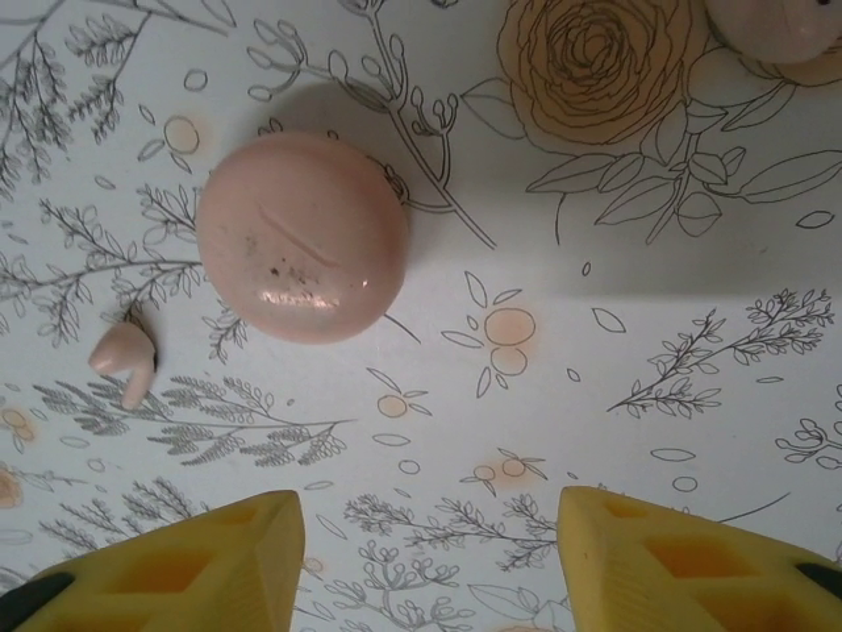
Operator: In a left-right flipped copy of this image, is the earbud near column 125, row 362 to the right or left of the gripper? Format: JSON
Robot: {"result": "right"}
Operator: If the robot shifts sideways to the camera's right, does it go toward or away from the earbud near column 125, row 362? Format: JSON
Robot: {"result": "away from"}
